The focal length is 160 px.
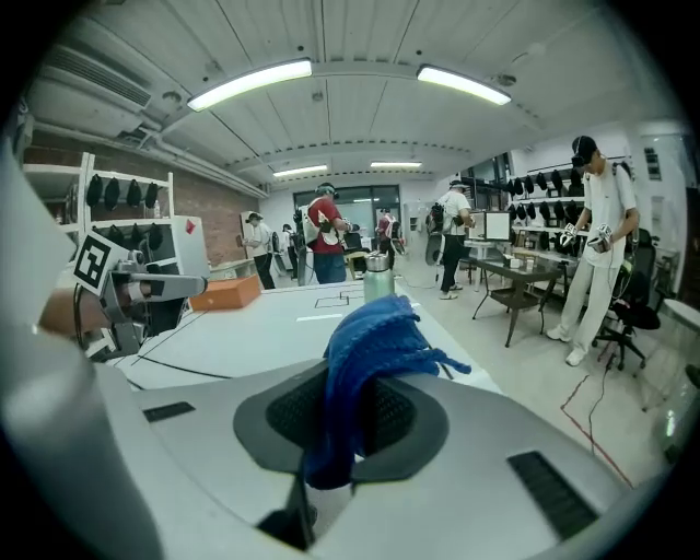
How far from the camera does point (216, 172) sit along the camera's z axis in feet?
7.49

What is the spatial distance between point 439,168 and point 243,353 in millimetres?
5880

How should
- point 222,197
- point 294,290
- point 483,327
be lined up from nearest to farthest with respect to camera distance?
1. point 294,290
2. point 483,327
3. point 222,197

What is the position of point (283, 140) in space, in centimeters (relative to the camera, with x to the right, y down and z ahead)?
(-120.2, -255.7, 243.8)

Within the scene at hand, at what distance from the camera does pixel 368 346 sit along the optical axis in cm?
7.5

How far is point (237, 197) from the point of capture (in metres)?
3.60

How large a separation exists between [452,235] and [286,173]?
354.6cm

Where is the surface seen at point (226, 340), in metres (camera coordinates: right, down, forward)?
(-0.272, 0.141, 0.309)

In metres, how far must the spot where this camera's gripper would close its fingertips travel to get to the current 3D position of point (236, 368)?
0.24

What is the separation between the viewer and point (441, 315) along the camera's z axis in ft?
6.00

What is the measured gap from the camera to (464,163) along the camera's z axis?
3.30 m

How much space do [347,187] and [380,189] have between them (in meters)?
1.04

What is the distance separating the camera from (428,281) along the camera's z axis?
3.04m

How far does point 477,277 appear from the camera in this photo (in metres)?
2.27

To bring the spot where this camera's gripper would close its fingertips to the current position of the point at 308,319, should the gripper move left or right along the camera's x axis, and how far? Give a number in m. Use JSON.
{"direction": "left", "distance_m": 0.089}

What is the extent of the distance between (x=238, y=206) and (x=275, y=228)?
1.37 m

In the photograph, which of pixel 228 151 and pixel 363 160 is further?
pixel 363 160

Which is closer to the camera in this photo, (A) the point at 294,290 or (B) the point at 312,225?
(A) the point at 294,290

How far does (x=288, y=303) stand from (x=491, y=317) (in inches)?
85.29

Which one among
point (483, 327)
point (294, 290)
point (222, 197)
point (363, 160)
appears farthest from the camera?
point (363, 160)

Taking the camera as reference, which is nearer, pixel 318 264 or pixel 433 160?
pixel 318 264

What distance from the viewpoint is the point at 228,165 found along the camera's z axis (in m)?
2.78

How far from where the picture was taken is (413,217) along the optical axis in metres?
4.75

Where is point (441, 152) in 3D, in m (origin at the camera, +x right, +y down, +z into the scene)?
(2.156, -2.914, 2.999)

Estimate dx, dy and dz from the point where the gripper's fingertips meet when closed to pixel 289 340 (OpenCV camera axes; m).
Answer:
(-0.112, 0.073, 0.203)

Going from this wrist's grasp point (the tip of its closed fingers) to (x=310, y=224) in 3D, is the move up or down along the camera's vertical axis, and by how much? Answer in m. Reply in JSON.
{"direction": "up", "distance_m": 0.596}

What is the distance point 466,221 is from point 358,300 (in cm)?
206.7
